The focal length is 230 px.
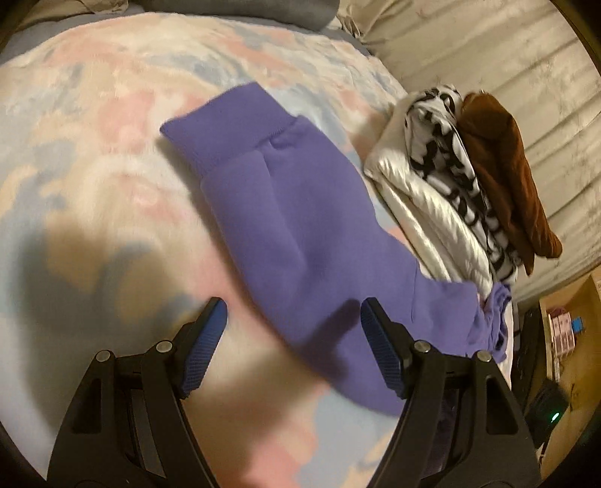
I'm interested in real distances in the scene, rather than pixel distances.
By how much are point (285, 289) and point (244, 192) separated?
0.175 feet

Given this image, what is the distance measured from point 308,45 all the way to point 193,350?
1.594 ft

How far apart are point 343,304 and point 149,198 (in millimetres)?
119

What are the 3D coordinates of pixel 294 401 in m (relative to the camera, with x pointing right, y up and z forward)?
(-0.001, -0.089, 0.101)

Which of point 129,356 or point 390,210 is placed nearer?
point 129,356

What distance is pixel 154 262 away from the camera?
91 mm

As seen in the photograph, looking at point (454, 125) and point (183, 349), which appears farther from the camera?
point (454, 125)

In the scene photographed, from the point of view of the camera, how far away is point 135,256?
0.284 ft

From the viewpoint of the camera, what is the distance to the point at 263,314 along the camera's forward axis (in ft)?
0.372

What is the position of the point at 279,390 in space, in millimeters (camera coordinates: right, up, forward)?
(-8, -80, 100)

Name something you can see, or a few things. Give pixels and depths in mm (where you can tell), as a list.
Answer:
- purple sweatshirt [285, 225]: 124 mm
- pastel floral bedspread [94, 124]

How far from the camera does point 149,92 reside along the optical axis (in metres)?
0.119

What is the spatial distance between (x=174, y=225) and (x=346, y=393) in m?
0.140

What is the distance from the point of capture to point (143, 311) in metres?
0.081

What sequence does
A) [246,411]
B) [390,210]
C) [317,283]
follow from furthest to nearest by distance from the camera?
[390,210]
[317,283]
[246,411]

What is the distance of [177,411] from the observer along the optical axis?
0.137 feet

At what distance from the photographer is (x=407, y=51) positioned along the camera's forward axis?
845 millimetres

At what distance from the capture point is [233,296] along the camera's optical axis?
10.8 cm
